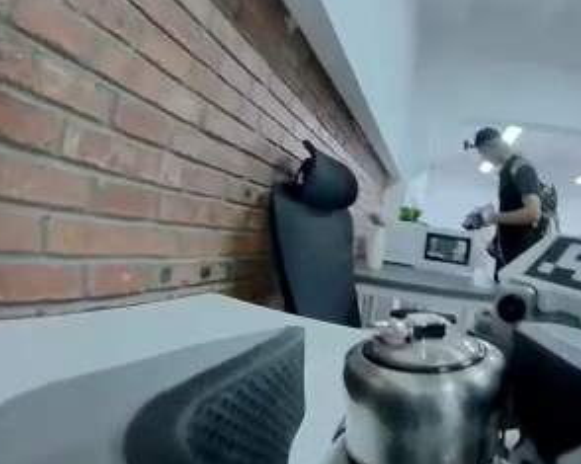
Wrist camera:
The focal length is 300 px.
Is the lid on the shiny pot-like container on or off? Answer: The lid is on, covering the top of the container.
Can you tell how far the spot at (370,36) is from the camera? Answer: It's about 960 millimetres away.
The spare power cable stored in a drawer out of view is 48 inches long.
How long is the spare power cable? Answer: The spare power cable is 48 inches long.
Estimate the real-world distance between the lid at (417,399) and the spot at (370,36). Answer: Roughly 1207 millimetres in a straight line.
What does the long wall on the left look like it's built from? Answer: It looks like it's built from reddish-orange bricks.
Please tell me whether the lid at (417,399) or the spot at (200,76) is farther from the camera. Answer: It's the spot at (200,76).
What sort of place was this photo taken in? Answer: It seems to be an indoor room like an office or workshop, with bright ceiling lights and pale tables or counters.
What's the z-distance of the spot at (540,143) from the camera? Answer: Looks like 2604 millimetres.
